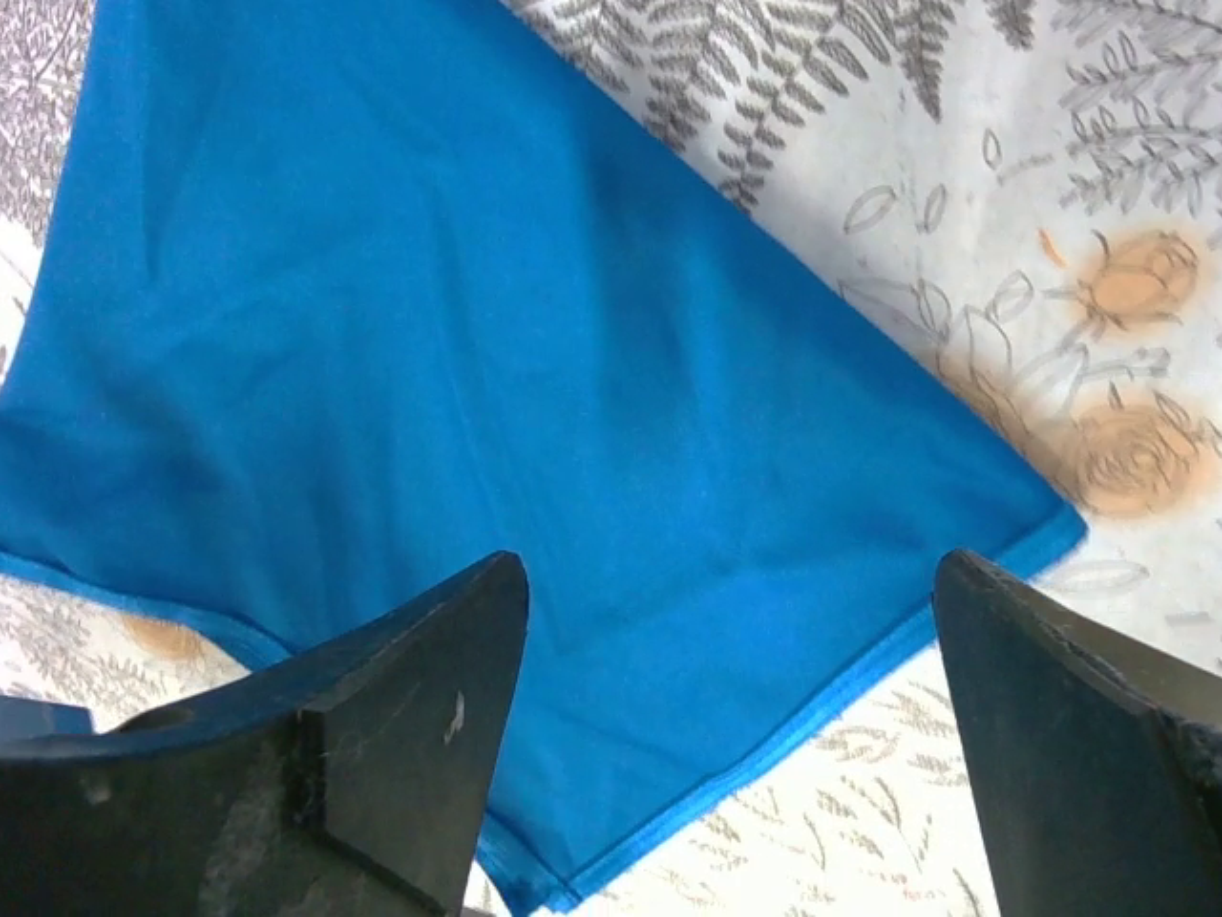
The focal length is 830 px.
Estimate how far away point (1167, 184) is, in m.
0.154
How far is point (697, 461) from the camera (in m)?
0.206
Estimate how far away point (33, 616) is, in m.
0.327
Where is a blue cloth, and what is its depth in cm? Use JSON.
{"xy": [424, 339], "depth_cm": 21.5}
